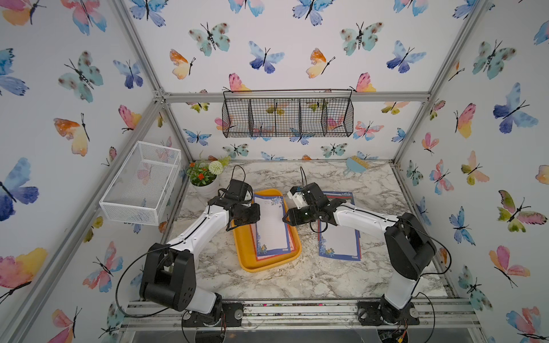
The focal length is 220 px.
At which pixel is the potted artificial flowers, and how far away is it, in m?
(203, 177), 0.964 m
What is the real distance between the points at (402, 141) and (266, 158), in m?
0.753
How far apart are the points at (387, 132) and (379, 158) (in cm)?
18.4
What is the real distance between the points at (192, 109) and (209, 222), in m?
0.692
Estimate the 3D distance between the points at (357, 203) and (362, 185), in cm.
12.4
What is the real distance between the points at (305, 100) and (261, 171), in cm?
44.3
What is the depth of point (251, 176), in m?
1.162
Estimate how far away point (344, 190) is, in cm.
110.8
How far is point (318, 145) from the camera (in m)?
1.199
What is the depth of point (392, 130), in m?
1.116
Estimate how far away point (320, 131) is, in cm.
99.3
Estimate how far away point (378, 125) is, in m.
1.101
